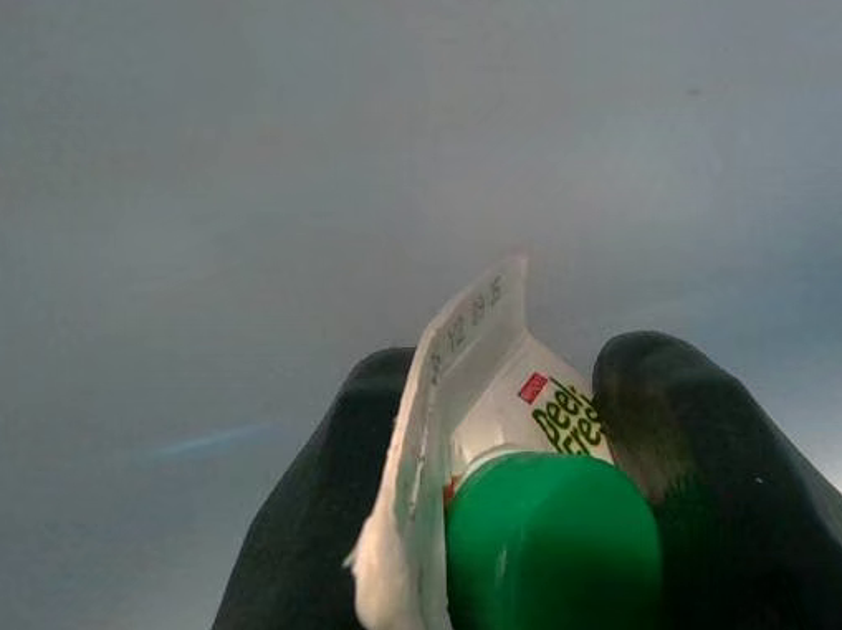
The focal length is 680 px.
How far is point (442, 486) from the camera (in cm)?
7.5
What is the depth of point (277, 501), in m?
0.065
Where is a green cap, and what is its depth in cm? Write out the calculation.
Pixel: (554, 576)
Endpoints: (447, 567), (660, 567)
Size in the image = 660 − 447 = 213 px
True size ≈ 2.2 cm
Depth = focal length × true size / size in the image = 680 × 2.2 / 213 = 7.0 cm
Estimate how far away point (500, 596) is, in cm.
6.4
